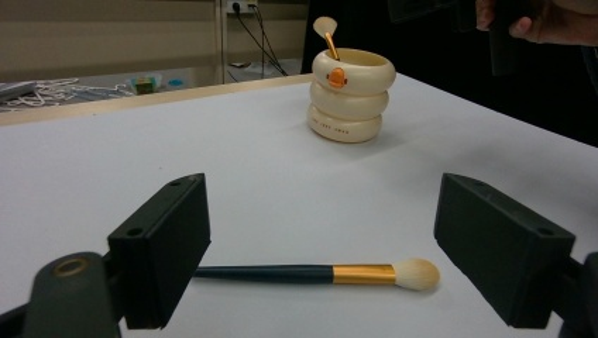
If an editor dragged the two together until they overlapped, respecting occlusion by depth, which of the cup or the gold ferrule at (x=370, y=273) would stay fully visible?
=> the gold ferrule
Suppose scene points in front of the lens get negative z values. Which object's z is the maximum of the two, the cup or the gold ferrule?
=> the gold ferrule
